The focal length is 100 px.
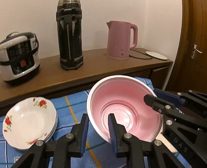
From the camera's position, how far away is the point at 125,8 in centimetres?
69.4

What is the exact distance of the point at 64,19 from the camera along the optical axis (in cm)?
30.2

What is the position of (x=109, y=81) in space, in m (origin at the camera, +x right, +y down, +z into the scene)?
(0.010, -0.004, 0.167)

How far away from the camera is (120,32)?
1.637 feet

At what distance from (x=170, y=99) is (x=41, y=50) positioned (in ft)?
2.40

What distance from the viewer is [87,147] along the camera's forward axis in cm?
19.9

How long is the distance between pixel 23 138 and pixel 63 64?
0.35 metres

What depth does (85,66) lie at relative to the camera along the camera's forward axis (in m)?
0.47

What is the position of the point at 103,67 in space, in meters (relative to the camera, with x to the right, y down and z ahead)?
(0.000, -0.076, 0.465)

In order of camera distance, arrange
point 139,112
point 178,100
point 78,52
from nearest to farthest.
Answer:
point 178,100, point 139,112, point 78,52

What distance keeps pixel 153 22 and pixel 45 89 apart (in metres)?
1.06

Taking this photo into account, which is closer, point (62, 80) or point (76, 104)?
point (76, 104)

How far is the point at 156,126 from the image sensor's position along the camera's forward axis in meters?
0.13

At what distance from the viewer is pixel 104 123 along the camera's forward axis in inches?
6.67

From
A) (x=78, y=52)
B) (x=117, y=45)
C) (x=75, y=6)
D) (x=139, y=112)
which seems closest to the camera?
(x=139, y=112)

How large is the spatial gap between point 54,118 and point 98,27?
0.72 metres

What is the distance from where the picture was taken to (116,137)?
0.256ft

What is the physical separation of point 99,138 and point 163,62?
71.0 centimetres

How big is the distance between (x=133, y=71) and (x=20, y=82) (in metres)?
0.54

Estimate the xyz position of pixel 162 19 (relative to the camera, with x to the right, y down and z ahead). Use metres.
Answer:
(0.564, -0.615, 0.680)

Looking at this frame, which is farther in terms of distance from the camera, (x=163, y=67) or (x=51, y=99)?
(x=163, y=67)

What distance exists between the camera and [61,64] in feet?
1.47

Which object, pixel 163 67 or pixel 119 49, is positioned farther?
pixel 163 67
